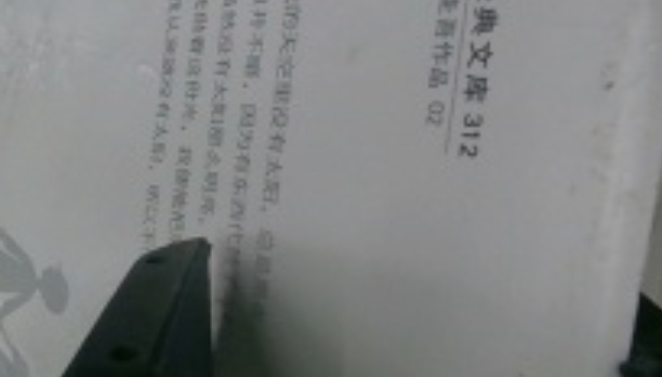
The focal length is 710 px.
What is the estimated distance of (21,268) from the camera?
0.163 meters

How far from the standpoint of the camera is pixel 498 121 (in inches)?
3.37

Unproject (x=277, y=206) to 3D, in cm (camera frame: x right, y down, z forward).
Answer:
(-0.8, 0.3, 10.2)

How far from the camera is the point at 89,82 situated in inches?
5.92

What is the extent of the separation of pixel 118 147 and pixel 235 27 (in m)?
0.041

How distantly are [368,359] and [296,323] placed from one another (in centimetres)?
1.2

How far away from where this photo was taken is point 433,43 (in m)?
0.092

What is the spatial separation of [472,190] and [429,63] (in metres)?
0.017

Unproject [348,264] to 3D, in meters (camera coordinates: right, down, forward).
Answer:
(0.002, 0.010, 0.094)

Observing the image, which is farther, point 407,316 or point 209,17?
point 209,17

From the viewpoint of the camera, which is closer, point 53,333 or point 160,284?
point 160,284

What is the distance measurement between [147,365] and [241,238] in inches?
1.56

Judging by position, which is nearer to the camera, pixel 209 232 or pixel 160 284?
pixel 160 284

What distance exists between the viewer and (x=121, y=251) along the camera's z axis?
0.136 metres

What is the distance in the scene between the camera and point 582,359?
0.252ft

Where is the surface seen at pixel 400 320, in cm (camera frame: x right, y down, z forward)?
(0.9, 1.7, 8.9)

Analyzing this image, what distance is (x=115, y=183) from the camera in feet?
0.458

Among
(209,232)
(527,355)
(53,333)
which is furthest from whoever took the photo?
(53,333)

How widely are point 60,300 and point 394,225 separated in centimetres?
9.4

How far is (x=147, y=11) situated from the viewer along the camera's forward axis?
135 millimetres

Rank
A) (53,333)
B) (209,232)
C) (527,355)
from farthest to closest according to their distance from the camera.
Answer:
1. (53,333)
2. (209,232)
3. (527,355)

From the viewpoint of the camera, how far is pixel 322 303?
9.6 centimetres
